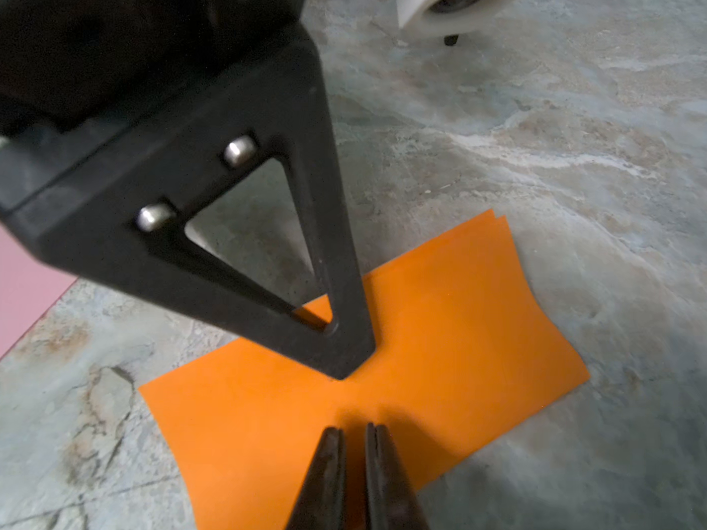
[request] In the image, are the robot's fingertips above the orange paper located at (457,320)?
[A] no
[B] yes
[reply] A
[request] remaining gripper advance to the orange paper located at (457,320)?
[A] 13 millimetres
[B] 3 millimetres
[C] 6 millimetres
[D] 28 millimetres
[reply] D
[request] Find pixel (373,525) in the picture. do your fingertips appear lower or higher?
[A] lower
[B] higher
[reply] B
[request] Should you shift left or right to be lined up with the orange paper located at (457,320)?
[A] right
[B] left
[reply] A
